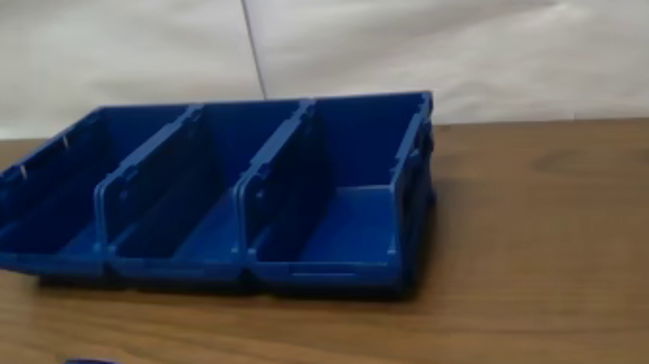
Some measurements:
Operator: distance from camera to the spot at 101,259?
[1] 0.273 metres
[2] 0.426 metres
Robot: [2]
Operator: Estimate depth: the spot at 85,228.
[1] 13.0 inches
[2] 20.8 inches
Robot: [2]
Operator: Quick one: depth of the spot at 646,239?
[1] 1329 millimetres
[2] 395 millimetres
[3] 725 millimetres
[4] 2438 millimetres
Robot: [2]
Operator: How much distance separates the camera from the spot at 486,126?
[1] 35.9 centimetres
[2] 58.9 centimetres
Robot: [2]
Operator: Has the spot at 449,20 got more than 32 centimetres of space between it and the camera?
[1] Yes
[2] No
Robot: [1]
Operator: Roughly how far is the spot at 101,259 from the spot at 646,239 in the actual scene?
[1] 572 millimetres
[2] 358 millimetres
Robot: [2]
